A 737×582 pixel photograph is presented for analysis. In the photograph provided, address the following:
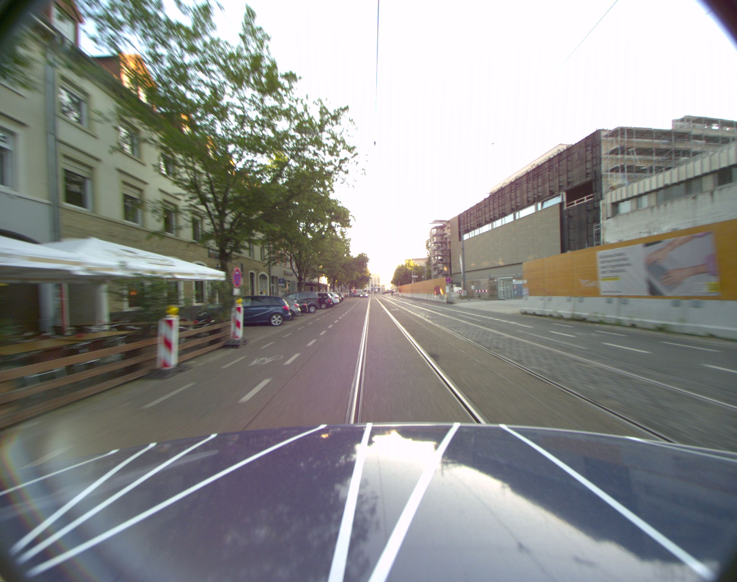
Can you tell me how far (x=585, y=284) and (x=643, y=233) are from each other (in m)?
24.9

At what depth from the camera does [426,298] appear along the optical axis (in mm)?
39302

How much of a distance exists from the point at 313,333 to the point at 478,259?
51212mm

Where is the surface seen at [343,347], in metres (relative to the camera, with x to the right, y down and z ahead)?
(-0.79, 1.61, 7.85)

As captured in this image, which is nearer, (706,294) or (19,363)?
(19,363)

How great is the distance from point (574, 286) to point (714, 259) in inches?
188

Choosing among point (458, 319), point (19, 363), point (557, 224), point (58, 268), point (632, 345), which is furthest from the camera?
point (557, 224)

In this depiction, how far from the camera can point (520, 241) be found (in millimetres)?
42472

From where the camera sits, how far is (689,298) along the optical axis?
24.1ft

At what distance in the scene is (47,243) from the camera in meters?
8.63

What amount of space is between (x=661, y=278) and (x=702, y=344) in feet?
7.13

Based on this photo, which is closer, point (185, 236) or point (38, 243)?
point (38, 243)

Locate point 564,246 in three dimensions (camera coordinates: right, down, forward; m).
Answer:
(26.28, -6.43, 34.91)

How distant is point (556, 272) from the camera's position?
41.2 feet

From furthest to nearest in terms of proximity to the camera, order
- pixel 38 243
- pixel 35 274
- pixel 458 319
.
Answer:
pixel 458 319 → pixel 38 243 → pixel 35 274

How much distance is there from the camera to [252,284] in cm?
2429

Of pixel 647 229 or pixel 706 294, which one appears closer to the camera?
pixel 706 294

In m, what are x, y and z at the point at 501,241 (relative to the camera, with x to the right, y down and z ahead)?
(23.92, -9.44, 46.95)

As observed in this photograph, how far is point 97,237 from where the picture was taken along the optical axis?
33.7ft

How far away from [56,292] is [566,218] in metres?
46.1

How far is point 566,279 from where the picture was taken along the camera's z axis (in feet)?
39.1

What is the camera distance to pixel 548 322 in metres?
11.8

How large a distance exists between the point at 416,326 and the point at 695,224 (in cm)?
2943
